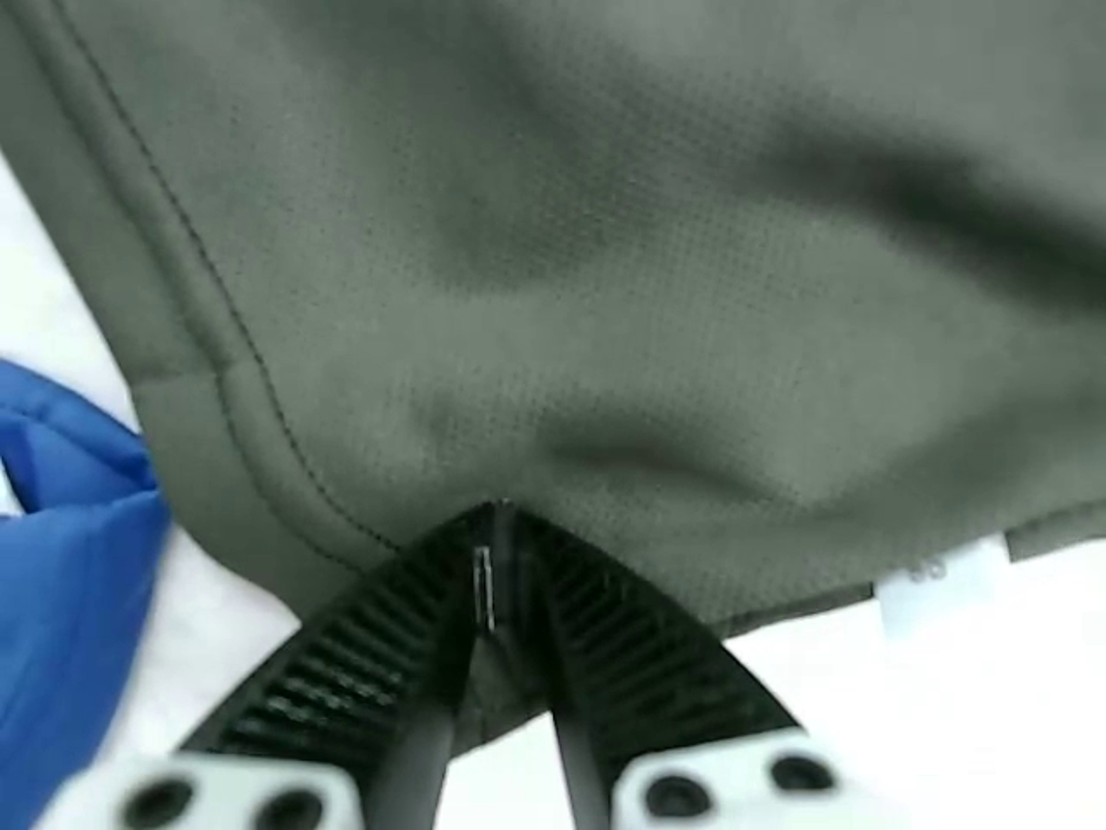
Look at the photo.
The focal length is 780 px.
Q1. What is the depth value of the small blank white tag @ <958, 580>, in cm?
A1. 11.9 centimeters

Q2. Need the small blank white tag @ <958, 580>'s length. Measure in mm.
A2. 20 millimeters

